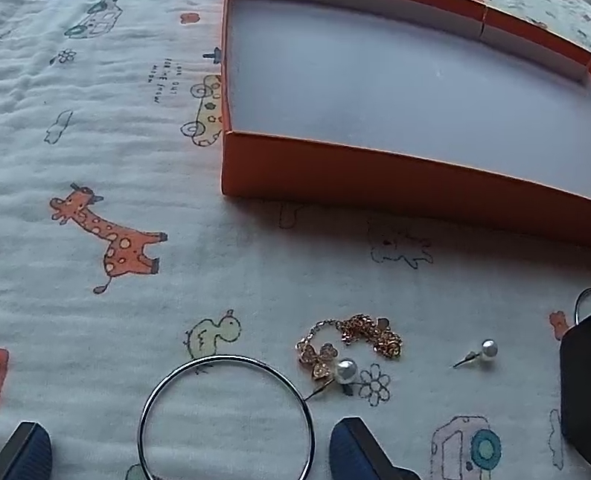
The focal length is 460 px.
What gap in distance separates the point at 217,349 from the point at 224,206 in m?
0.06

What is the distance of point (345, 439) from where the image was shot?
0.11 m

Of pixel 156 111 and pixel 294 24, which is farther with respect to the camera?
pixel 294 24

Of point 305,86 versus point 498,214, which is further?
point 305,86

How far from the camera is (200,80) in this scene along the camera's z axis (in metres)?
0.21

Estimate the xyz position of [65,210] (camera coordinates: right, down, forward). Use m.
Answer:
(-0.081, -0.012, 0.149)

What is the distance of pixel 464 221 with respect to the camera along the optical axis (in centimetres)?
18.1

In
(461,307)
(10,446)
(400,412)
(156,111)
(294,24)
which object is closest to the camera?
(10,446)

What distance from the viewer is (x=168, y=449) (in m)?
0.11

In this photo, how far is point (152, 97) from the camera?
0.638ft

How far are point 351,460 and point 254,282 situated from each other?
65 millimetres

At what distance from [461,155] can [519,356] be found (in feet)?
0.33

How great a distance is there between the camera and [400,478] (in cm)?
8.8

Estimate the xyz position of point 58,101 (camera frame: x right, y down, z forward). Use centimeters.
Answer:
(-10.5, -6.8, 18.5)

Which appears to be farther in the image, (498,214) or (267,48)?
(267,48)

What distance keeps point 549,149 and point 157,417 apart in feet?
0.81

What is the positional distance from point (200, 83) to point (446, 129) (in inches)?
4.80

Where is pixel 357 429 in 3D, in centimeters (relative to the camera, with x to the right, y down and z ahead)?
(1.8, 4.7, 11.0)

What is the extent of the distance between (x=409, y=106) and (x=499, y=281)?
10.0cm

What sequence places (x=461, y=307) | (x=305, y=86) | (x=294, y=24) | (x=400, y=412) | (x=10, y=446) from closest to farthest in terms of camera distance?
(x=10, y=446) → (x=400, y=412) → (x=461, y=307) → (x=305, y=86) → (x=294, y=24)

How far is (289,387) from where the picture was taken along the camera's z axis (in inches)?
5.05

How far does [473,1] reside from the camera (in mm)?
285

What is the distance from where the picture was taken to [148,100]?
193 mm
